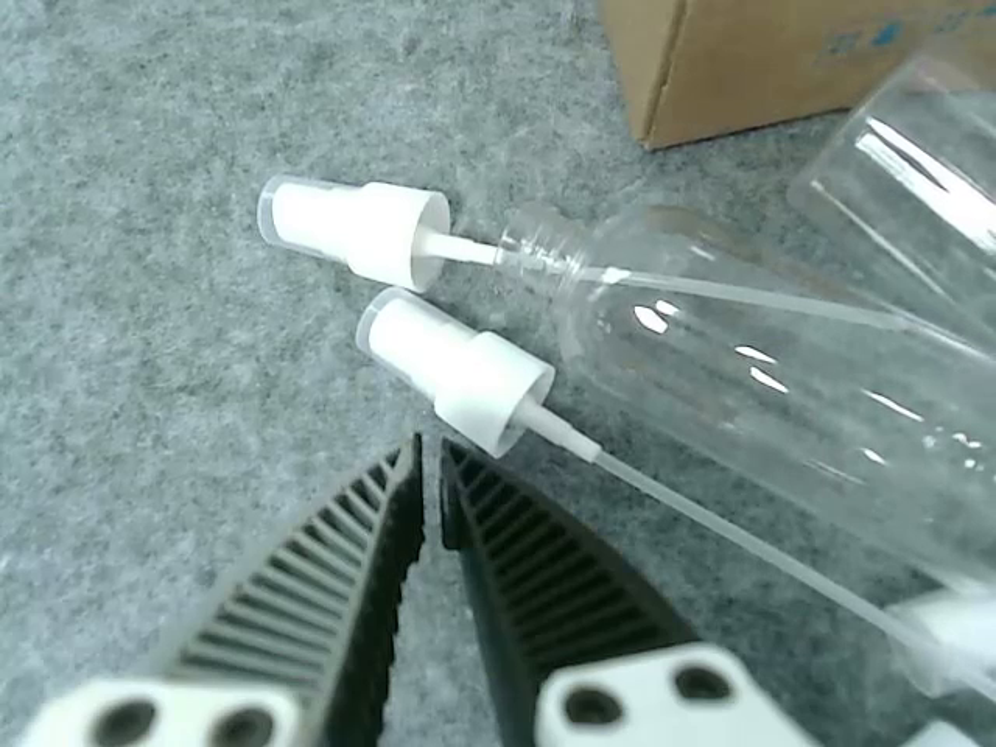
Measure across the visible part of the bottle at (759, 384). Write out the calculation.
Real span ≈ 4.5 cm
Opposite edges: (720, 460), (811, 286)
Span in the image = √((811 - 720)² + (460 - 286)²) = 196 px
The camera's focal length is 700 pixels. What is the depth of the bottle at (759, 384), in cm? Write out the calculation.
Depth = focal length × real span / span in the image = 700 × 4.5 / 196 = 16.1 cm
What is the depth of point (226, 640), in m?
0.09
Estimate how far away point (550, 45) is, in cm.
20.2
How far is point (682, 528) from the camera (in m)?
0.16
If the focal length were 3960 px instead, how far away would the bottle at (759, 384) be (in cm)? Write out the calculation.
Depth = focal length × real span / span in the image = 3960 × 4.5 / 196 = 90.9 cm
